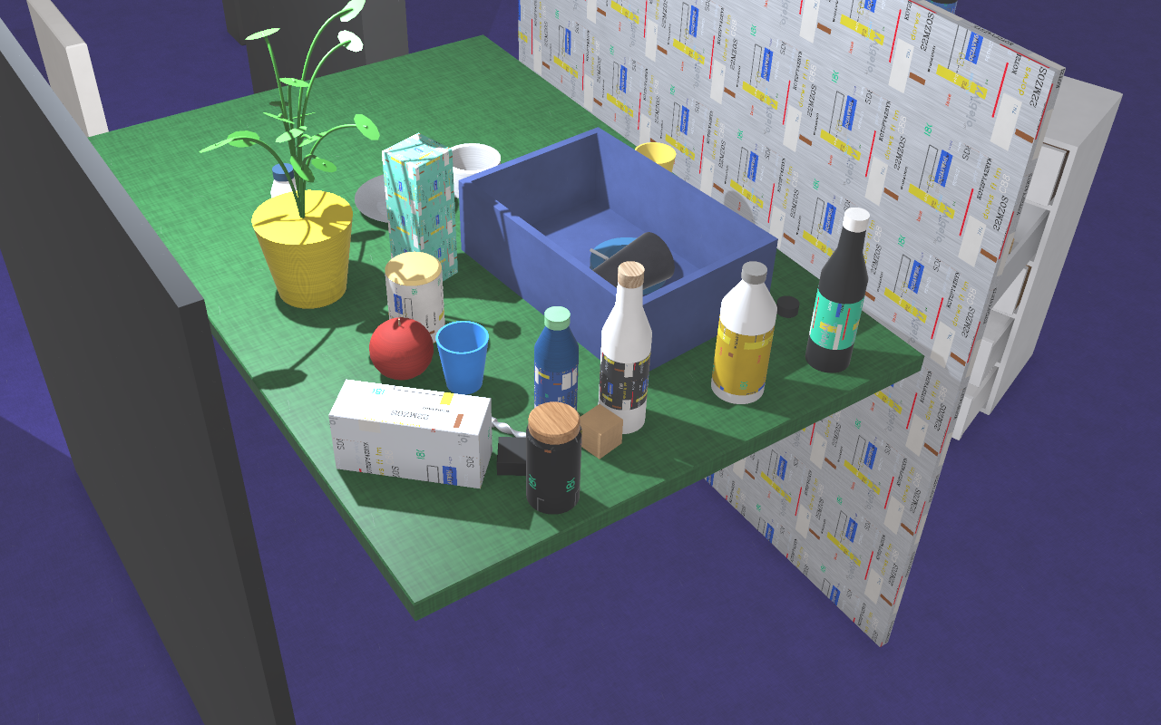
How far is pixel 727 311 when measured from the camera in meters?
1.479

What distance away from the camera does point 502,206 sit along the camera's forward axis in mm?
1675

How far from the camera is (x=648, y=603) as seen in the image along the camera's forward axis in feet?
7.163

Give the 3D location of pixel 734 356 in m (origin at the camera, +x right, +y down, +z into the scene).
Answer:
(0.192, -0.007, 1.506)

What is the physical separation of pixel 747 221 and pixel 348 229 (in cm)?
54.5

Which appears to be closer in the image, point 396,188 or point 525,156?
point 396,188

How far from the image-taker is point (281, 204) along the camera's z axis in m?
1.660

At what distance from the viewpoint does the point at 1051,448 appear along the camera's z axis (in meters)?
2.525

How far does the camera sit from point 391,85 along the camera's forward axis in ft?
7.193

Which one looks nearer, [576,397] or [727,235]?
[576,397]

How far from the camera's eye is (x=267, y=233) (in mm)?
1606

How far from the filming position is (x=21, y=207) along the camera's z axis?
5.105 feet

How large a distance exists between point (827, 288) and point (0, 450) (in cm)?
175.7

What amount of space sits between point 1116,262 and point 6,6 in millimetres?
3538

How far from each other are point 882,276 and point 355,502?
2.805 feet

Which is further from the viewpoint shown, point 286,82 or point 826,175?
point 826,175

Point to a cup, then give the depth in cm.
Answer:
(463, 355), 149.8 cm

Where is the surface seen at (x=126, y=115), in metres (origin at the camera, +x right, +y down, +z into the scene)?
(-1.313, -0.715, 3.492)
